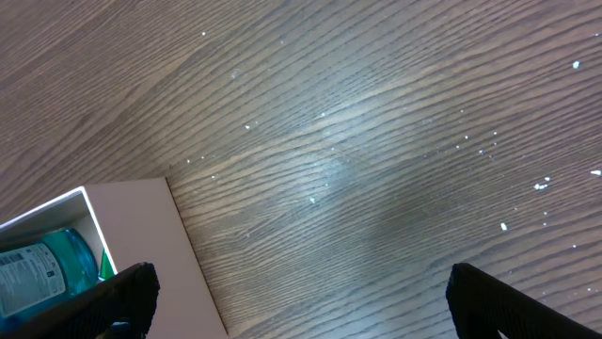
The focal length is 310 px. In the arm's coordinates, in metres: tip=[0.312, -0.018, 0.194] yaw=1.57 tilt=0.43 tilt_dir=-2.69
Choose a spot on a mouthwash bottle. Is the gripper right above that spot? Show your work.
Mouthwash bottle: pixel (49, 269)
Where the gripper would land: (340, 195)
Offset right in the image ≈ -0.289 m
Offset up in the image ≈ -0.080 m
Image right, in the arm's axes = (cos(yaw), sin(yaw)) = (cos(1.57), sin(1.57)) = (0.001, 1.000)
Image up, in the arm's axes = (-sin(yaw), cos(yaw)) = (-1.000, 0.001)
Move = offset right × image right + offset up × image up = -0.289 × (0.001, 1.000) + (-0.080) × (-1.000, 0.001) = (0.080, -0.289) m
Goal = tip + move = (0.312, -0.018) + (0.080, -0.289) = (0.392, -0.307) m
Length of the move = √(0.080² + (-0.289)²) = 0.300 m
Lined up (within 0.02 m)? 0.300 ≥ 0.02, so no
